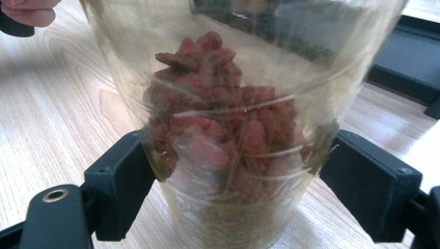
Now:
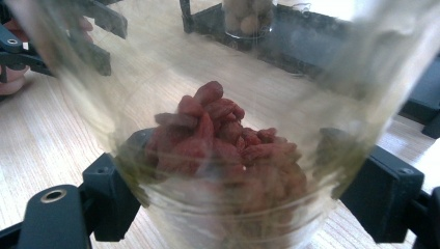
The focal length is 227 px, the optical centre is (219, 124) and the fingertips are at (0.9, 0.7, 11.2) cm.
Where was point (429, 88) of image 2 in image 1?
[433, 71]
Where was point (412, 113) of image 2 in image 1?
[415, 95]
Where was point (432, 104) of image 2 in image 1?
[436, 85]
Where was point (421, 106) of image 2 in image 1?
[425, 87]
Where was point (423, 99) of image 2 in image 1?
[427, 80]
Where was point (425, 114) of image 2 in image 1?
[428, 95]
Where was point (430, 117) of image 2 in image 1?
[432, 98]
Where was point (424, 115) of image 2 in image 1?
[427, 96]
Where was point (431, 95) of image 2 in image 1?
[434, 77]
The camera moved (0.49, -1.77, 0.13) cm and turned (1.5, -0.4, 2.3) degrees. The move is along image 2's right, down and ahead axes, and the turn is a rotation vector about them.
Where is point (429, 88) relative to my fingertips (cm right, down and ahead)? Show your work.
In image 1: (433, 71)
Lens distortion: small
Corrected for the turn = (433, 71) rotated by (-1.5, 0.4, -2.3) degrees = (432, 68)
Disparity in y = 68 − 88 = -20 px
Pixels from centre = 68 − 124 = -56 px
Depth = (focal length × move down − pixels from centre × move ahead) ÷ disparity = (227 × (-1.77) − (-56) × 0.13) ÷ (-20) = (-401.79 − (-7.28)) ÷ (-20) = -394.51 ÷ (-20) = 19.7 cm
Right of the camera ≈ 18.4 cm
Down from the camera ≈ -3.2 cm
Offset = (right, down, depth) − fingertips = (18.4, -3.2, 19.7) − (0.9, 0.7, 11.2) = (17.5, -3.9, 8.5) cm
Would the fingertips close on that exact spot? no
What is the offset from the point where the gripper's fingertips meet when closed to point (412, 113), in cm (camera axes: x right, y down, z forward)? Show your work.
In image 1: (415, 95)
Lens distortion: small
Corrected for the turn = (415, 95) rotated by (-1.5, 0.4, -2.3) degrees = (416, 93)
Disparity in y = 93 − 113 = -20 px
Pixels from centre = 93 − 124 = -31 px
Depth = (focal length × move down − pixels from centre × move ahead) ÷ disparity = (227 × (-1.77) − (-31) × 0.13) ÷ (-20) = (-401.79 − (-4.03)) ÷ (-20) = -397.76 ÷ (-20) = 19.9 cm
Right of the camera ≈ 17.1 cm
Down from the camera ≈ -1.0 cm
Offset = (right, down, depth) − fingertips = (17.1, -1.0, 19.9) − (0.9, 0.7, 11.2) = (16.2, -1.7, 8.7) cm
Would the fingertips close on that exact spot? no
